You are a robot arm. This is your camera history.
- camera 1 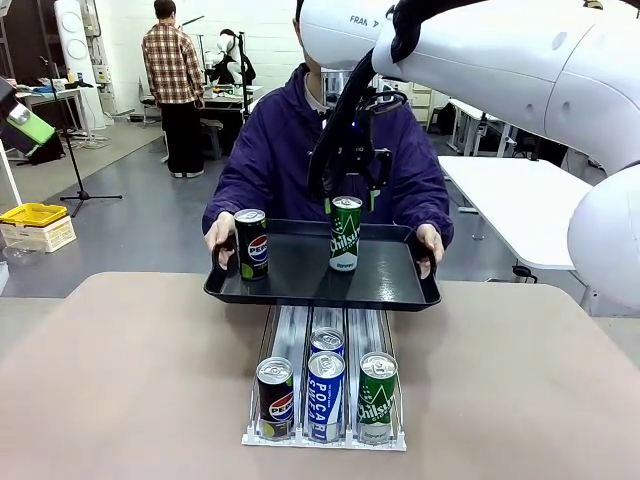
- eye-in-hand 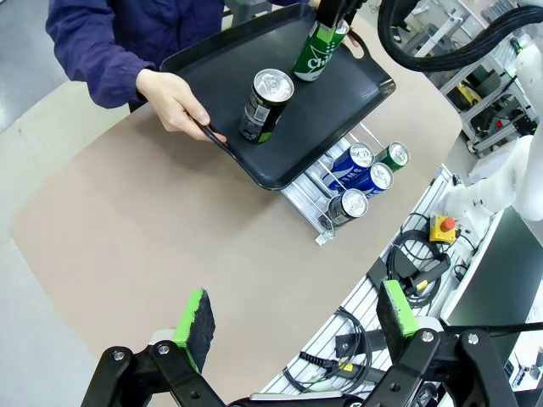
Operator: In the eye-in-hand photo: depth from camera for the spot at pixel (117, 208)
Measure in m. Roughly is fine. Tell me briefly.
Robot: Estimated at 0.54 meters.
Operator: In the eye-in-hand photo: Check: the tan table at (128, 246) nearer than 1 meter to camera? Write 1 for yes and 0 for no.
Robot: 1
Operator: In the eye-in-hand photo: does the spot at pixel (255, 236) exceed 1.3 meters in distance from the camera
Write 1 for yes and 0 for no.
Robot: 0
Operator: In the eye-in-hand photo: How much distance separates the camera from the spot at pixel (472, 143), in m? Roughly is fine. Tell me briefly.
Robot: Roughly 2.10 meters from the viewpoint.
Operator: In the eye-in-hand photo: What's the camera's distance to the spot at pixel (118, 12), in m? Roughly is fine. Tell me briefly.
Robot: The camera is 0.49 meters from the spot at pixel (118, 12).
